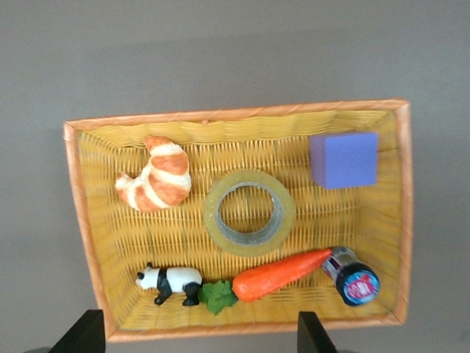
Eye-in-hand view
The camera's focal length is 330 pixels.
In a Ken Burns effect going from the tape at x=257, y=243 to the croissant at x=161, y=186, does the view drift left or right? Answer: left
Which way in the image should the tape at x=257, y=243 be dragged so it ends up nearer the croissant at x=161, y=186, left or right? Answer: left
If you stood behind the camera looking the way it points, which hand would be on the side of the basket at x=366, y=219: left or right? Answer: right
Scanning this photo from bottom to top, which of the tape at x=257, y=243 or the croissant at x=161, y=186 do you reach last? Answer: the croissant
